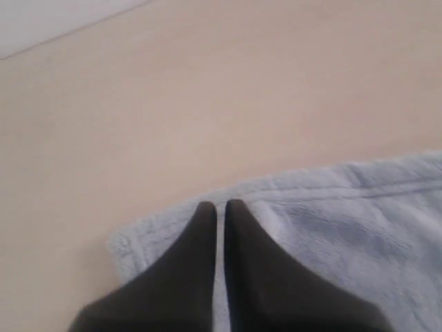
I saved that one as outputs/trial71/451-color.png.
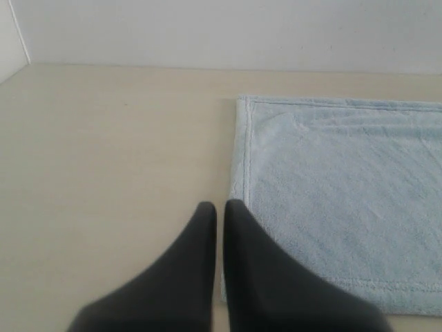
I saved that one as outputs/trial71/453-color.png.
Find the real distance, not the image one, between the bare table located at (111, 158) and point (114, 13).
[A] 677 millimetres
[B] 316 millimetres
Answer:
B
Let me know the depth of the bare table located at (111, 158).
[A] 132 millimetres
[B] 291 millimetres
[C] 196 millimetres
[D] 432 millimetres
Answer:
D
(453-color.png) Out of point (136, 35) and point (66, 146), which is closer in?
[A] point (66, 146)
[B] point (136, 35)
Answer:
A
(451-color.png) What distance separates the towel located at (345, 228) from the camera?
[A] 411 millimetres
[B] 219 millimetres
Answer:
B
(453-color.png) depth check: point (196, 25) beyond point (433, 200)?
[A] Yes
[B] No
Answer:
A
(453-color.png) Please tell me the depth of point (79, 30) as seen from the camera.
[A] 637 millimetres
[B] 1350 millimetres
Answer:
A
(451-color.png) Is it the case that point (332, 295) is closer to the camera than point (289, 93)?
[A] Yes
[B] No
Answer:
A
